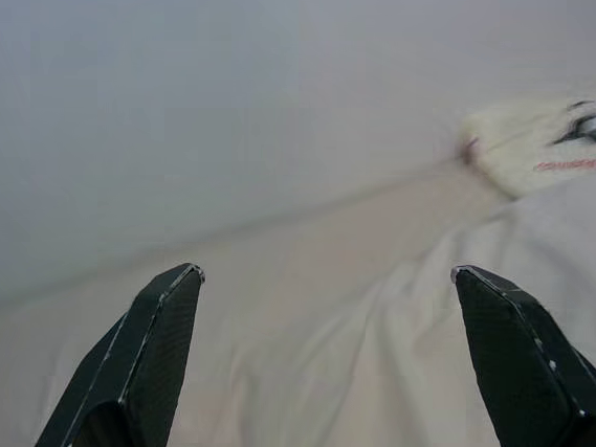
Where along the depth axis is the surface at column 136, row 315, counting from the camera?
Roughly 3.3 inches from the viewpoint.
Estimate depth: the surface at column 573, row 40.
The surface at column 573, row 40 sits about 34.9 inches away.
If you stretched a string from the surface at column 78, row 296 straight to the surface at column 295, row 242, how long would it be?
I'd say 17.2 inches.
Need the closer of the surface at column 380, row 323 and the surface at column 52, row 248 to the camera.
The surface at column 380, row 323 is the nearer one.
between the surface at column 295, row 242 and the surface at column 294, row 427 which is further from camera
I'd go with the surface at column 295, row 242.
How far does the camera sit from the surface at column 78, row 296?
Roughly 32.9 inches.
